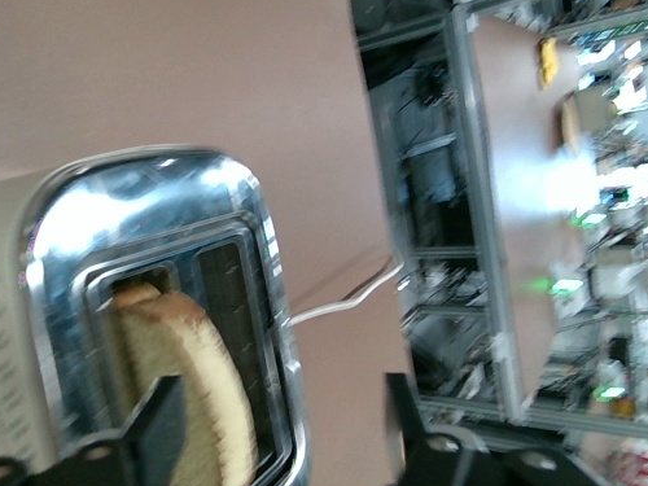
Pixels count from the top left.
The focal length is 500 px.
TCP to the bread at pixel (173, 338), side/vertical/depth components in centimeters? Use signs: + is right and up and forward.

-4.8, 0.3, 4.2

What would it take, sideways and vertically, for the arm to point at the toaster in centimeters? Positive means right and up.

-10.9, 3.4

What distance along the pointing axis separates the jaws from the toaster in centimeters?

3.8

